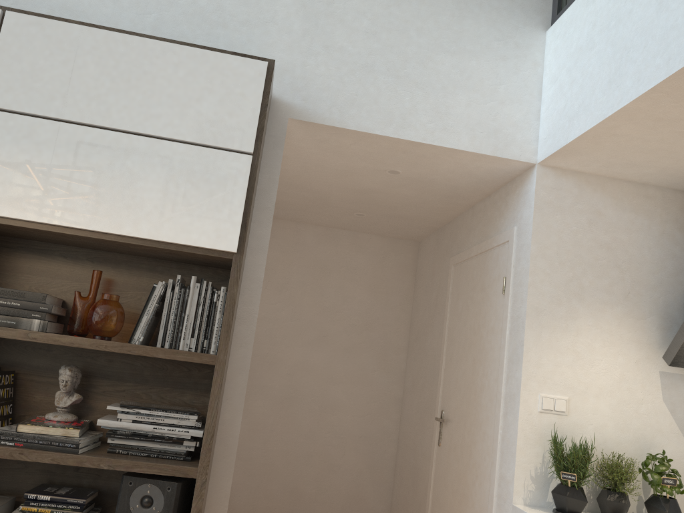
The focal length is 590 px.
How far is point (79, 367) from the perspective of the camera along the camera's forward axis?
7.74 ft

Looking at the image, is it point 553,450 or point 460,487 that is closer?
point 553,450

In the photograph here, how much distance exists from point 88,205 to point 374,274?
2.81 meters

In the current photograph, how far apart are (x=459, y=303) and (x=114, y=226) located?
2151 mm

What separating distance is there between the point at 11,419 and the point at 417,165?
214 centimetres

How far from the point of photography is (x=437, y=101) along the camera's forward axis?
111 inches

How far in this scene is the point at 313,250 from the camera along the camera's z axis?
4639mm

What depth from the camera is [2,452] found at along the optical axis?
6.52ft

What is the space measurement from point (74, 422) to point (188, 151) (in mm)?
1104

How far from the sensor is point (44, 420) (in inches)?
85.6

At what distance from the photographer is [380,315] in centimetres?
464

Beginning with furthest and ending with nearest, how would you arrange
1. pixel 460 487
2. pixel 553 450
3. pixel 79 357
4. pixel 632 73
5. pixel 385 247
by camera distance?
pixel 385 247 > pixel 460 487 > pixel 553 450 > pixel 79 357 > pixel 632 73

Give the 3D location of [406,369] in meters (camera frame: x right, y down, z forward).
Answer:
(0.50, 0.87, 4.57)

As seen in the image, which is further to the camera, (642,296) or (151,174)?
(642,296)

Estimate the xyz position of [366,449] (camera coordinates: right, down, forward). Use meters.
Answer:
(0.18, 1.45, 4.45)

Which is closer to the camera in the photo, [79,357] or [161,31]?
[79,357]

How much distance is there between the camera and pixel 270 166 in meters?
2.63

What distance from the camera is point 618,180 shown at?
2.89 meters

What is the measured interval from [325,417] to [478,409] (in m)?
1.66

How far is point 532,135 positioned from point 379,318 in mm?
2164

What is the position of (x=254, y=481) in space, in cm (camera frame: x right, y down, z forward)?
(-63, 163, 429)

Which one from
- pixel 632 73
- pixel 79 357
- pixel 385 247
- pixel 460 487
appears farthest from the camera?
pixel 385 247

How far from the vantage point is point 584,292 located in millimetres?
2765
